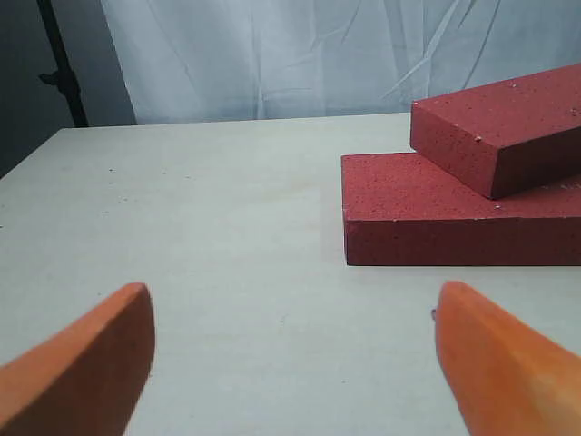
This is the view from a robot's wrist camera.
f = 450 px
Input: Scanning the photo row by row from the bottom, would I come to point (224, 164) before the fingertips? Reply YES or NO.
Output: NO
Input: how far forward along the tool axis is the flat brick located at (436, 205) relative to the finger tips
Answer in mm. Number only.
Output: 253
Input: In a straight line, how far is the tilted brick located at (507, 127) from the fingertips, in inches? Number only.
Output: 12.9
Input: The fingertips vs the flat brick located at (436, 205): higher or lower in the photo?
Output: lower
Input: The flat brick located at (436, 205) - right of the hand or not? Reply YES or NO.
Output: YES
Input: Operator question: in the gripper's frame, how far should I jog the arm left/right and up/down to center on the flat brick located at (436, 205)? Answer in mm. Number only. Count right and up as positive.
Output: [123, -68]
